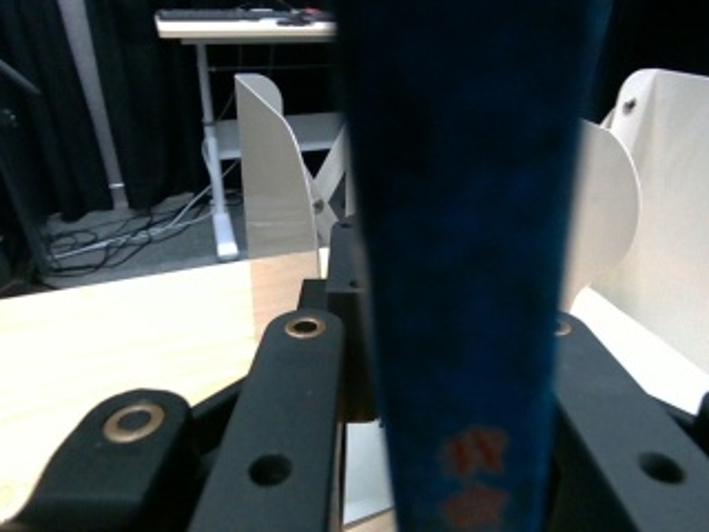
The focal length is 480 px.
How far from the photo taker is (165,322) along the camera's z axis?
0.349 metres

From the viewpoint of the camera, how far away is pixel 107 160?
184.8 cm

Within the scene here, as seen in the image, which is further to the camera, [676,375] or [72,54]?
[72,54]

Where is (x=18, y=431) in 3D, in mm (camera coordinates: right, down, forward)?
(-183, 90, 265)

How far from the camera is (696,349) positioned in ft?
0.993

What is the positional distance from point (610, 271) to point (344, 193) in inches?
8.85

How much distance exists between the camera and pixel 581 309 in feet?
1.180

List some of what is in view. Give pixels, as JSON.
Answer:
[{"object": "book", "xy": [468, 242]}]

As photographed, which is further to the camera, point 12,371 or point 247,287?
point 247,287

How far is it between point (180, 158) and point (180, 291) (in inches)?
65.33

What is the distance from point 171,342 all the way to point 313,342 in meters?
0.284

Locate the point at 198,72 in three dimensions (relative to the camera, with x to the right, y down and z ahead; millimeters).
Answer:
(-556, -692, 1725)

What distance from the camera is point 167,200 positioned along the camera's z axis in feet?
6.484

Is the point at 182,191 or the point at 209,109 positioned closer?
the point at 209,109

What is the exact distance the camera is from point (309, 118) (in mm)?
1828

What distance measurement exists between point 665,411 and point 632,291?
0.329m

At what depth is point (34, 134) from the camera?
64.93 inches

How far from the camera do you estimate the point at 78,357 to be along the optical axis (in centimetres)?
31.6
